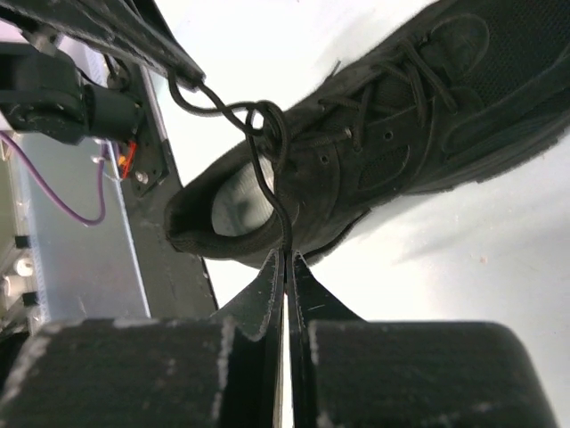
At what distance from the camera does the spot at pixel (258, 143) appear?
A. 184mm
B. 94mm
A.
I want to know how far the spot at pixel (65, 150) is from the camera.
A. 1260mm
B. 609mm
B.
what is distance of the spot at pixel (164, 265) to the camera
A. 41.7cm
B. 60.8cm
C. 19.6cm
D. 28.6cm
A.
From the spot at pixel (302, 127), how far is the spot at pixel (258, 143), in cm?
2.6cm
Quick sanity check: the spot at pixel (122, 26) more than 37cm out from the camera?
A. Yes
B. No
B.
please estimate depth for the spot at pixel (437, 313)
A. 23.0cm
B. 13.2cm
A.
